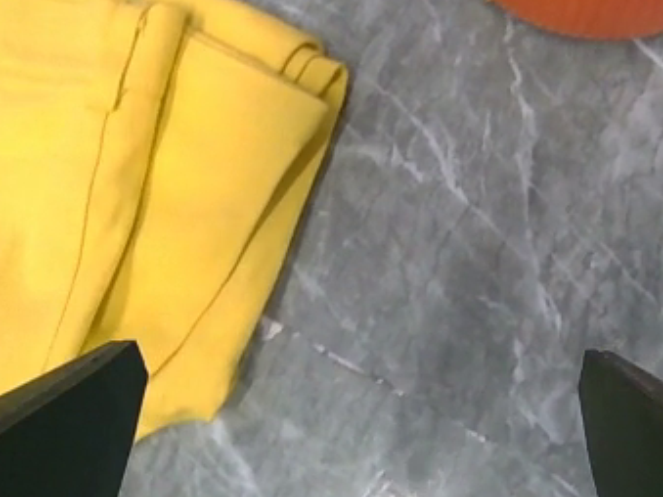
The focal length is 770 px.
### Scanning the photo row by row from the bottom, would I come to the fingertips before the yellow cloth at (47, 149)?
Yes.

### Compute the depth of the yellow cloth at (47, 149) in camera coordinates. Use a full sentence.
From the viewpoint of this photo, the yellow cloth is 34.4 centimetres away.

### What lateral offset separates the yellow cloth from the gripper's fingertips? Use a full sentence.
I need to move sideways to line up with the yellow cloth, and the move is 15.1 centimetres to the left.

